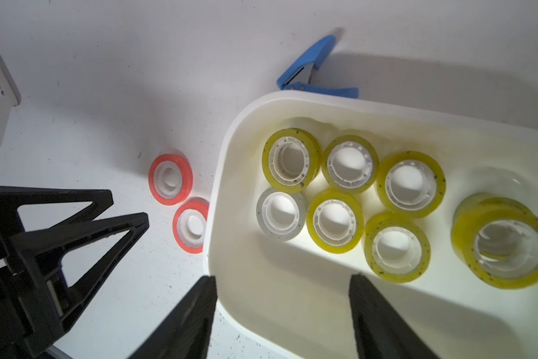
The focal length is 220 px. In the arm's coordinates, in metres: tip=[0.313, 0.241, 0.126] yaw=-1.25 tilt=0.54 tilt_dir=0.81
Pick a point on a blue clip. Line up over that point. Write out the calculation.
Blue clip: pixel (296, 78)
Where the gripper would land: (312, 224)
Offset right in the image ≈ -0.014 m
Offset up in the image ≈ 0.120 m
Image right, in the arm's axes = (cos(yaw), sin(yaw)) = (cos(-1.25), sin(-1.25)) = (0.315, -0.949)
Image up, in the arm's axes = (-sin(yaw), cos(yaw)) = (0.949, 0.315)
Move = offset right × image right + offset up × image up = -0.014 × (0.315, -0.949) + 0.120 × (0.949, 0.315) = (0.109, 0.051) m
Goal = tip + move = (0.313, 0.241) + (0.109, 0.051) = (0.422, 0.292) m
Distance to move = √(0.109² + 0.051²) = 0.120 m
Already lined up (within 0.02 m)? 0.120 ≥ 0.02, so no
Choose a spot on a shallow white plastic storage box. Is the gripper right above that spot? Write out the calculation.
Shallow white plastic storage box: pixel (283, 283)
Where the gripper would land: (312, 224)
Offset right in the image ≈ -0.029 m
Offset up in the image ≈ -0.059 m
Image right, in the arm's axes = (cos(yaw), sin(yaw)) = (cos(-1.25), sin(-1.25)) = (0.315, -0.949)
Image up, in the arm's axes = (-sin(yaw), cos(yaw)) = (0.949, 0.315)
Move = offset right × image right + offset up × image up = -0.029 × (0.315, -0.949) + (-0.059) × (0.949, 0.315) = (-0.065, 0.009) m
Goal = tip + move = (0.313, 0.241) + (-0.065, 0.009) = (0.248, 0.250) m
Distance to move = √((-0.065)² + 0.009²) = 0.066 m
Lined up (within 0.02 m)? 0.066 ≥ 0.02, so no
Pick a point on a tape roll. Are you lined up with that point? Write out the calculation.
Tape roll: pixel (291, 151)
Where the gripper would land: (312, 224)
Offset right in the image ≈ -0.018 m
Offset up in the image ≈ 0.059 m
Image right, in the arm's axes = (cos(yaw), sin(yaw)) = (cos(-1.25), sin(-1.25)) = (0.315, -0.949)
Image up, in the arm's axes = (-sin(yaw), cos(yaw)) = (0.949, 0.315)
Move = offset right × image right + offset up × image up = -0.018 × (0.315, -0.949) + 0.059 × (0.949, 0.315) = (0.050, 0.036) m
Goal = tip + move = (0.313, 0.241) + (0.050, 0.036) = (0.363, 0.277) m
Distance to move = √(0.050² + 0.036²) = 0.062 m
Lined up (within 0.02 m)? 0.062 ≥ 0.02, so no
